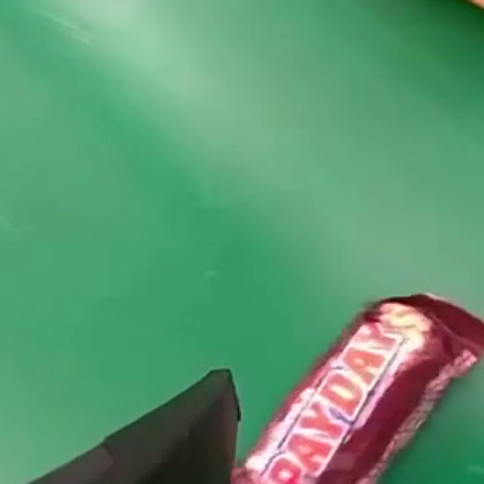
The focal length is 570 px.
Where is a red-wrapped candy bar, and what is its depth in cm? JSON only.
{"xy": [356, 408], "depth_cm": 15.1}
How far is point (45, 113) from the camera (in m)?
0.230
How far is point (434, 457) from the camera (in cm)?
17.1
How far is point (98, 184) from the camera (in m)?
0.217
